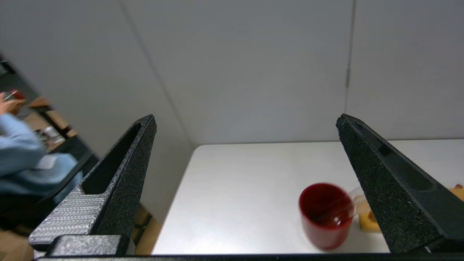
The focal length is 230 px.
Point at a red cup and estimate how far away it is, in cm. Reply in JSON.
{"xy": [326, 203], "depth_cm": 41.6}
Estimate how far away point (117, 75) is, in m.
0.585
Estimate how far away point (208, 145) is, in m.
0.679
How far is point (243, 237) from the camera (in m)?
0.453
